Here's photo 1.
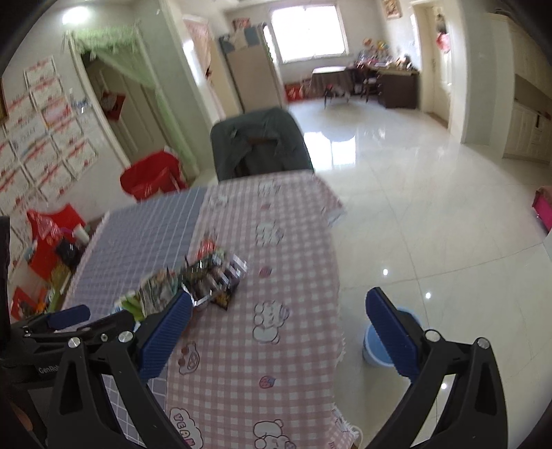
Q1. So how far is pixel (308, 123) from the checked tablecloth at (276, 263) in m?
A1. about 2.926 m

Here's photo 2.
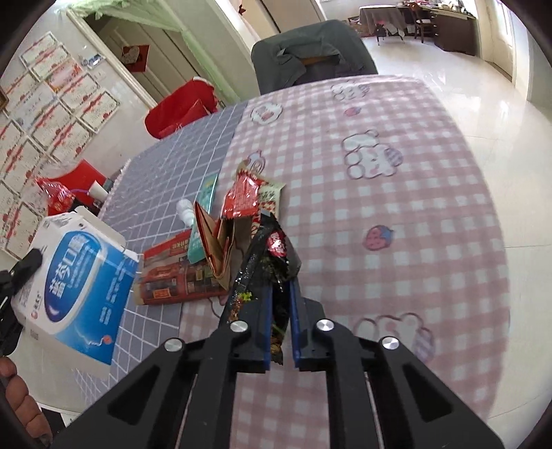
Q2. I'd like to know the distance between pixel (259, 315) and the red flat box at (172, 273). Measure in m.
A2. about 0.178 m

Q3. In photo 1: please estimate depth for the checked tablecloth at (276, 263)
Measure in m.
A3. about 0.426 m

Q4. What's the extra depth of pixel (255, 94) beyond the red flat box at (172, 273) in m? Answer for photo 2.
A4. about 1.670 m

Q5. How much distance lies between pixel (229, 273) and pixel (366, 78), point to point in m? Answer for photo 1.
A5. about 4.218 m

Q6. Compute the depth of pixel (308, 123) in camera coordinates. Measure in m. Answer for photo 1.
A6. about 2.802 m

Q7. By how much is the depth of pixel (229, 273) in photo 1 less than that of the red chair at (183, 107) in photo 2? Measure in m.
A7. 0.424 m

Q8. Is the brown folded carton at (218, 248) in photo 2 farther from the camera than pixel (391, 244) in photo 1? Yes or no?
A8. no

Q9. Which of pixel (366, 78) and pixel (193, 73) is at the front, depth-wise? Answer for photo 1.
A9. pixel (193, 73)

